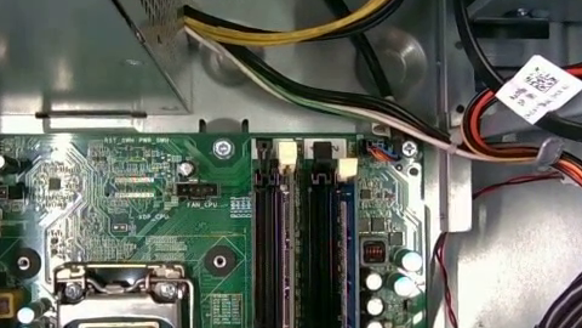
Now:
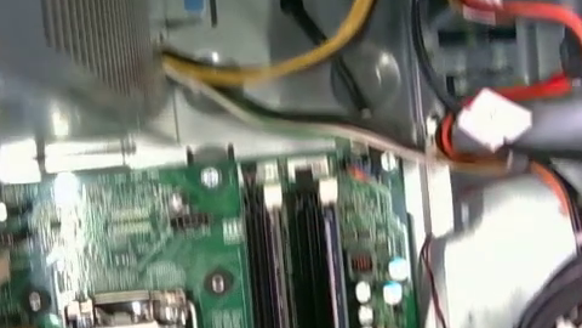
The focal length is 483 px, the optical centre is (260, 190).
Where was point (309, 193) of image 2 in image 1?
[326, 172]
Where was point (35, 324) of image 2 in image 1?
[21, 288]
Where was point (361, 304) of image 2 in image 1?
[372, 294]
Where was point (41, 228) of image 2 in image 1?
[39, 186]
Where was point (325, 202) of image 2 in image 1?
[343, 179]
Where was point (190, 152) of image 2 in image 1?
[203, 122]
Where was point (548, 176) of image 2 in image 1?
[579, 173]
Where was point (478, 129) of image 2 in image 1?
[518, 103]
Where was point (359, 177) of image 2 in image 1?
[379, 161]
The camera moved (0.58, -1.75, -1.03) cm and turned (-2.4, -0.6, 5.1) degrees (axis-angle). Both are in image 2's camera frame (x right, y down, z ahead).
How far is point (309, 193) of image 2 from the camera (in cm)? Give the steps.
In image 1: (326, 172)
Lens distortion: small
With the camera's turn undone = (326, 172) rotated by (2.4, 0.6, -5.1) degrees = (329, 146)
Shift in y = 146 - 193 = -47 px
Pixels from centre = 146 - 190 = -44 px
Depth = (focal length × move down - pixels from centre × move ahead) / shift = (483 × (-1.75) - (-44) × (-1.03)) / (-47) = (-845.25 - 45.32) / (-47) = -890.57 / (-47) = 18.9 cm
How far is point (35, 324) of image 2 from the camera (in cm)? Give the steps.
In image 1: (21, 288)
Lens distortion: small
With the camera's turn undone = (21, 288) rotated by (2.4, 0.6, -5.1) degrees = (38, 287)
Shift in y = 287 - 324 = -37 px
Pixels from centre = 287 - 190 = 97 px
Depth = (focal length × move down - pixels from centre × move ahead) / shift = (483 × (-1.75) - 97 × (-1.03)) / (-37) = (-845.25 - (-99.91)) / (-37) = -745.34 / (-37) = 20.1 cm
